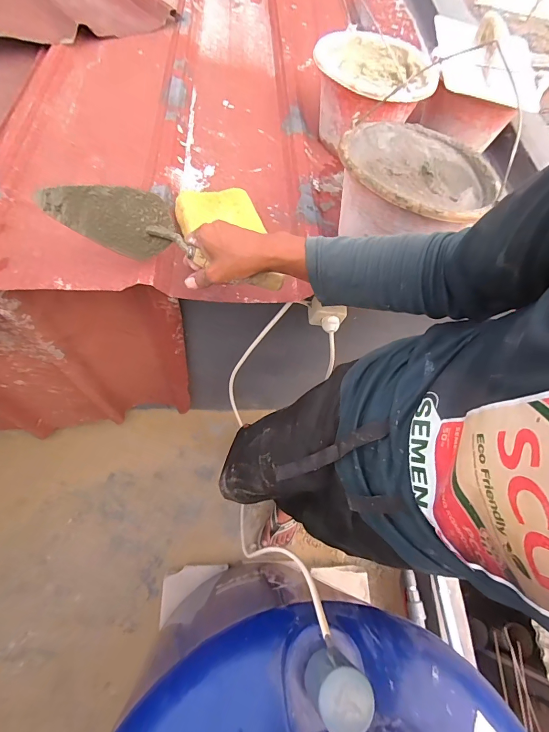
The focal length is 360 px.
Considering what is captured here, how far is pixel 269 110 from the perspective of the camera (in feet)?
2.71

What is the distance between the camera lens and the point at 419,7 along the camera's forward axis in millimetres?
1207

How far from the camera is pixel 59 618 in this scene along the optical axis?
1.07 m

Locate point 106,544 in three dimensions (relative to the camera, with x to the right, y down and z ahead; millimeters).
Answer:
(-523, 555, 1134)

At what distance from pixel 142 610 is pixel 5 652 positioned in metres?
0.36

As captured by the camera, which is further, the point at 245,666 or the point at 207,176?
the point at 207,176

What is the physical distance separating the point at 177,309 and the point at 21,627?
107.0cm

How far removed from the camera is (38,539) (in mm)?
1123

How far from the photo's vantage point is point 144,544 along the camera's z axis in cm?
116.4

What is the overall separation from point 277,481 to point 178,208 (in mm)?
483

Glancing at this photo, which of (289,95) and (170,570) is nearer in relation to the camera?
(289,95)

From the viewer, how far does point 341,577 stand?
3.852 ft

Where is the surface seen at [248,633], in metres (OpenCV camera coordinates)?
(-0.035, 0.362, 0.492)

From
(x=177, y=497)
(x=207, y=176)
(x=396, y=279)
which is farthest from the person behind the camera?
(x=177, y=497)

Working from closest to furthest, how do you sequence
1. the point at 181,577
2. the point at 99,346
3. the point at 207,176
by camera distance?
1. the point at 207,176
2. the point at 99,346
3. the point at 181,577

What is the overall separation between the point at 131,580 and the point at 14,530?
38.9 centimetres

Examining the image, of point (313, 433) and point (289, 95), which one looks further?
point (289, 95)

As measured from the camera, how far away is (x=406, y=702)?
438 millimetres

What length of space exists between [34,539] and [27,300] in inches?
34.93

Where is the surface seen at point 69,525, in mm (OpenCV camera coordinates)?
(-642, 499, 1139)

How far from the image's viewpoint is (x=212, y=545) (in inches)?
48.45

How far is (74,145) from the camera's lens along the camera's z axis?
0.68m

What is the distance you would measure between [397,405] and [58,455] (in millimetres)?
1189
